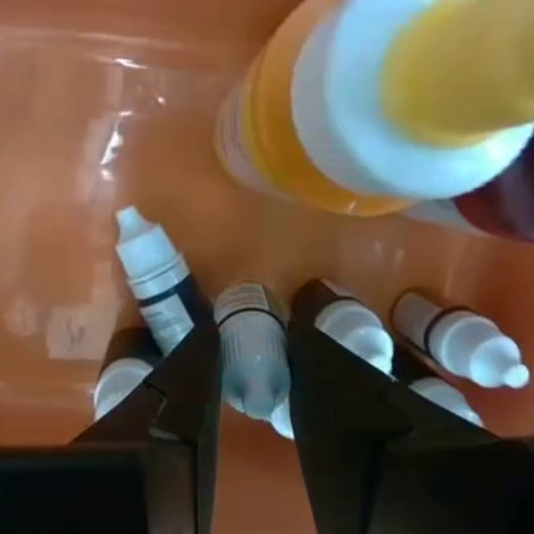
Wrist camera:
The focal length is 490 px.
With only the camera's flash lighting them and equally reflective surfaces, which should I tell someone will look dimmer, the yellow bottle at (384,109) or the small bottle at (450,333)?
the small bottle
Dragging both straight at the camera, does the yellow bottle at (384,109) reach it before the small bottle at (450,333)?
yes
Pulling the yellow bottle at (384,109) toward the side edge of the photo it's closest to: right or left?
right
